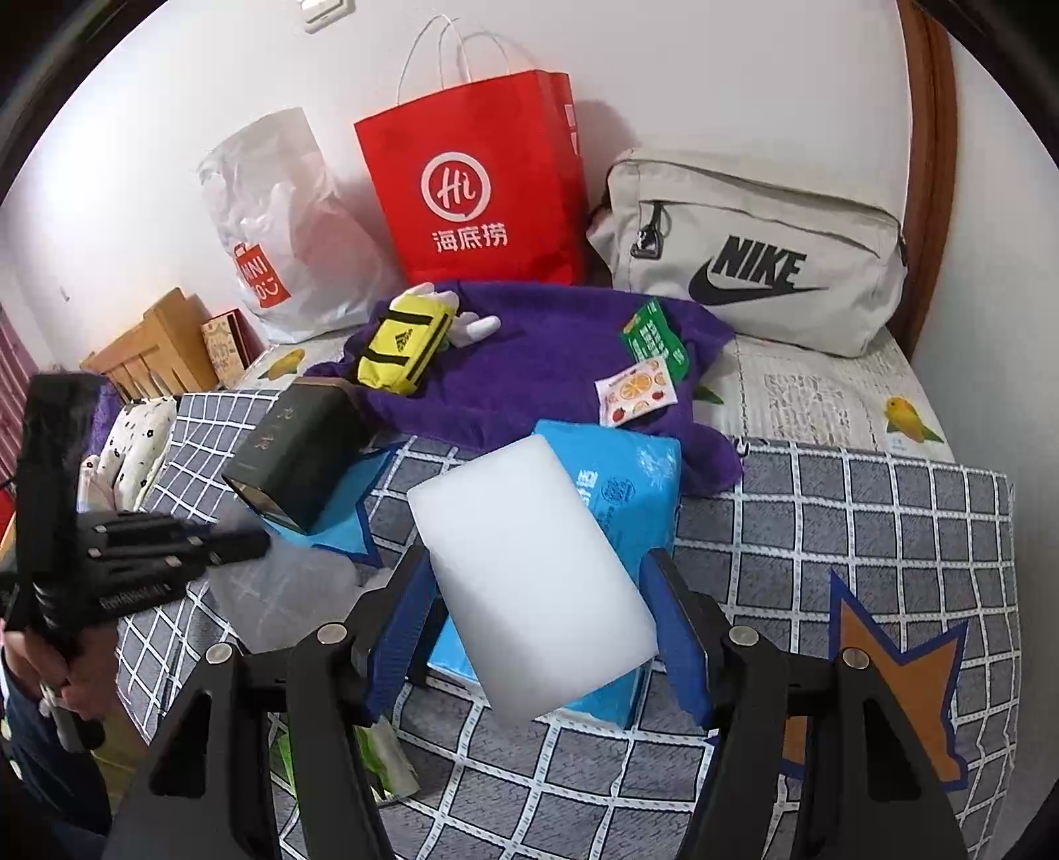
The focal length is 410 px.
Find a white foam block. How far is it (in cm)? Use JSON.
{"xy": [549, 616], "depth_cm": 10.0}
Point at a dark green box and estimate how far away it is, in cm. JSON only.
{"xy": [288, 467], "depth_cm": 26.1}
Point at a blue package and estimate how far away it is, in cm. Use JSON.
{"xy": [627, 475], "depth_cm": 20.5}
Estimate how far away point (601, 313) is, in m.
0.398
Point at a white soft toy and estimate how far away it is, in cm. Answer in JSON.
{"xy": [468, 327], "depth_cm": 39.2}
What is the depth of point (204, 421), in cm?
42.4
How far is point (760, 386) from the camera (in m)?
0.319
